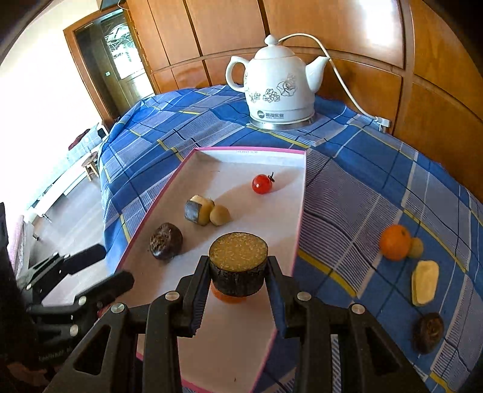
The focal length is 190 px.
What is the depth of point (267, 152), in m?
0.26
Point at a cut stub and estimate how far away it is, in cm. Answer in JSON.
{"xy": [237, 255], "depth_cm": 10.5}
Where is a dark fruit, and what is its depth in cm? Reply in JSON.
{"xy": [166, 239], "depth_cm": 19.8}
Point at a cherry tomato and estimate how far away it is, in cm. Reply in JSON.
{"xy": [262, 182], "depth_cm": 22.8}
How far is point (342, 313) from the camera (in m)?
0.07
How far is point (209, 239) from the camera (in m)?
0.22
